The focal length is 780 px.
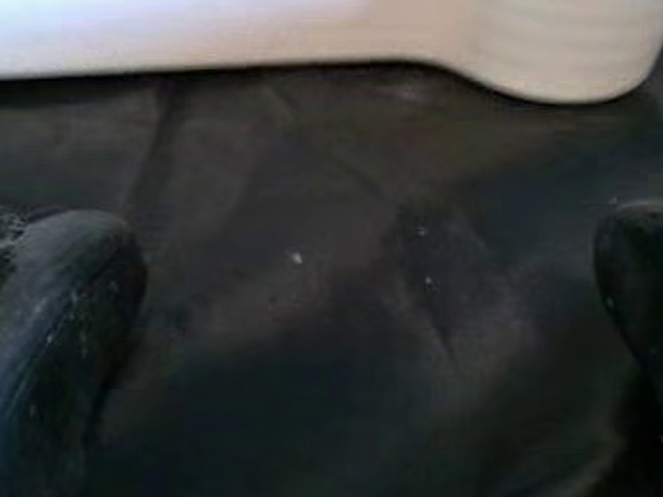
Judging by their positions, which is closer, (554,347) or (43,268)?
(43,268)

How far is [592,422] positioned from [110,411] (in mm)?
60

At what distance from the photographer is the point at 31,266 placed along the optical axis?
0.251 ft

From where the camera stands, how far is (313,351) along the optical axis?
0.11 meters

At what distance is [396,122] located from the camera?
0.15 meters

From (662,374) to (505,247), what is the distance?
0.137 ft

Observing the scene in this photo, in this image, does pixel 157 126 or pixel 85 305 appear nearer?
pixel 85 305

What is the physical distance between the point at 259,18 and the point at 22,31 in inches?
1.68

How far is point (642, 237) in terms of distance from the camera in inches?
3.60

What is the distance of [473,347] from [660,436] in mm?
26

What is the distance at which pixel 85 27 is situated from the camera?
0.14 metres

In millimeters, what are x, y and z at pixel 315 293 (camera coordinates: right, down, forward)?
(-3, 7, 118)

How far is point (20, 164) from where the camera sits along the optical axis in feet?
0.39

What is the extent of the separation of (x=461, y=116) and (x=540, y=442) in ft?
0.23

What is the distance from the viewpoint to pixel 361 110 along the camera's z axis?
146 mm

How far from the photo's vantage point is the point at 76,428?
7.9cm

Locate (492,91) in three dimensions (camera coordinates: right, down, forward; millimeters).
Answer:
(33, -32, 157)

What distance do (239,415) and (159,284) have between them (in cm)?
2.9

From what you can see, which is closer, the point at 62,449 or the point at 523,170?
the point at 62,449

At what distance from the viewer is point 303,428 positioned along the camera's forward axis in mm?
101

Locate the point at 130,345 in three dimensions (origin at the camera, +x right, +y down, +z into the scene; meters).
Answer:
(-0.028, 0.013, 0.110)
